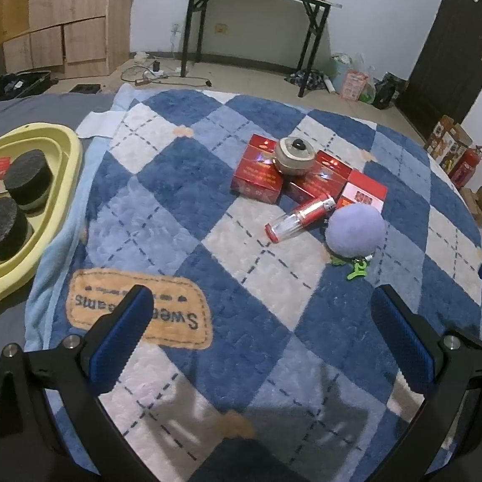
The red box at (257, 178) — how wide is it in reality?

0.050 metres

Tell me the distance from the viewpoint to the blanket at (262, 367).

0.182 metres

